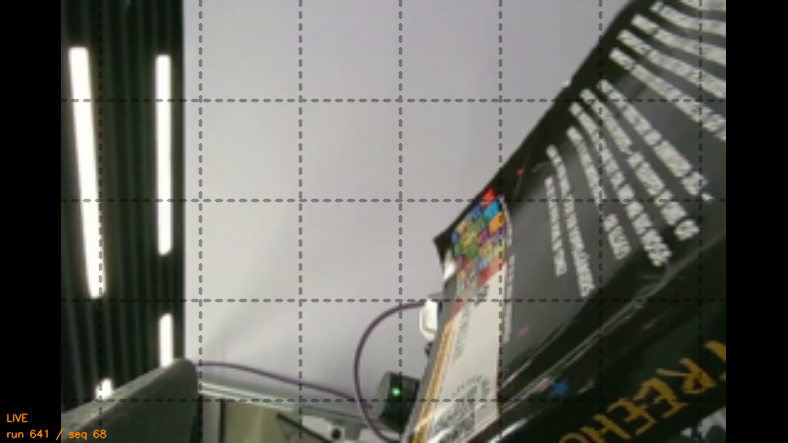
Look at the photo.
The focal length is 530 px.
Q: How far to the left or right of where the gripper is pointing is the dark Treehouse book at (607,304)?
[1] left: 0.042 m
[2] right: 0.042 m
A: [2]
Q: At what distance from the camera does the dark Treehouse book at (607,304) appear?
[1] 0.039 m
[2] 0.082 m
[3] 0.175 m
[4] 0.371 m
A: [2]
